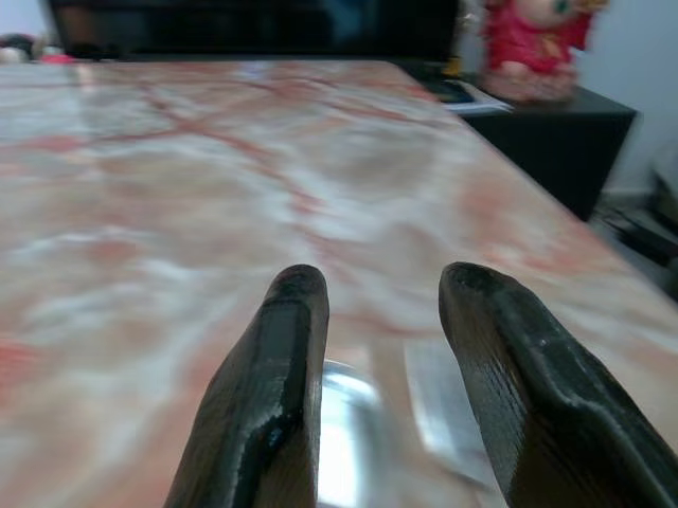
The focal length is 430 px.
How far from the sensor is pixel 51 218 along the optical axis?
0.950 ft

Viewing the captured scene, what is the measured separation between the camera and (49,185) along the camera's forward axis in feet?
1.083

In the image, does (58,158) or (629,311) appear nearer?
(629,311)

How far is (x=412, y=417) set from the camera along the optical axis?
0.170m

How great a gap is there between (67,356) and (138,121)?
33.4 cm

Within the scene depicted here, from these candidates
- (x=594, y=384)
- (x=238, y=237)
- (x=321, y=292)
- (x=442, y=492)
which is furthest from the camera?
(x=238, y=237)

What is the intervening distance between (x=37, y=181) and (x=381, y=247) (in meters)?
0.278

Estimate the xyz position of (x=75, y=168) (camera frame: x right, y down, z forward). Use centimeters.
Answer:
(-21.9, -6.7, 35.6)

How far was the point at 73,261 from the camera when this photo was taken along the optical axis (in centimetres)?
25.1

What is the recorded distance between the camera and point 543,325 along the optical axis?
0.068m

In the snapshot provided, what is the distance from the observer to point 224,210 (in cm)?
30.3

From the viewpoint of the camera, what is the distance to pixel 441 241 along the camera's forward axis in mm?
277

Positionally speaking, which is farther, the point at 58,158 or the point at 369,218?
the point at 58,158

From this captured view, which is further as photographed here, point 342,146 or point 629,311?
point 342,146

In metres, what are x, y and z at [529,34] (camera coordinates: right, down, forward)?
(0.518, -0.577, 1.137)

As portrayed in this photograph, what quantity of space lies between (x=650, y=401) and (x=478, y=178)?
0.220 meters

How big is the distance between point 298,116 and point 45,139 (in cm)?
25.2

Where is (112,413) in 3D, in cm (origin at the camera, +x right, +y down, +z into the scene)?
(-9.1, 6.7, 17.2)

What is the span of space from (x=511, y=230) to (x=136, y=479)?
0.839 feet

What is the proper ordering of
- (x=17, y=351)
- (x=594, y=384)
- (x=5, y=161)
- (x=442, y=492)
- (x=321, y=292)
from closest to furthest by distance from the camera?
(x=594, y=384) → (x=321, y=292) → (x=442, y=492) → (x=17, y=351) → (x=5, y=161)

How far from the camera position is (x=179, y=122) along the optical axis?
1.496ft

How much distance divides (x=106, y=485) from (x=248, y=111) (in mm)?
417

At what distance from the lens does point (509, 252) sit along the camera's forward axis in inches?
10.57
